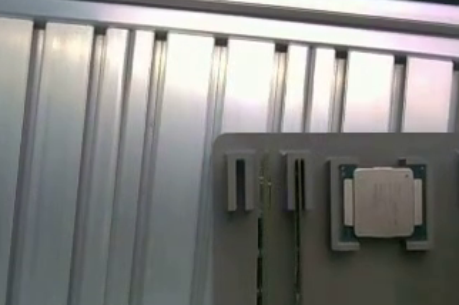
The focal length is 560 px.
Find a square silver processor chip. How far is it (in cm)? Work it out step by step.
Location: (382, 190)
Edge pixels: (384, 168), (384, 237)
Size in the image = 237 − 168 = 69 px
Actual size ≈ 4.2 cm
Depth = focal length × actual size ÷ size in the image = 560 × 4.2 ÷ 69 = 34.1 cm
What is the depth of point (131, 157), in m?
0.36
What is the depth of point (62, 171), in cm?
36.1
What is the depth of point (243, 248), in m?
0.36
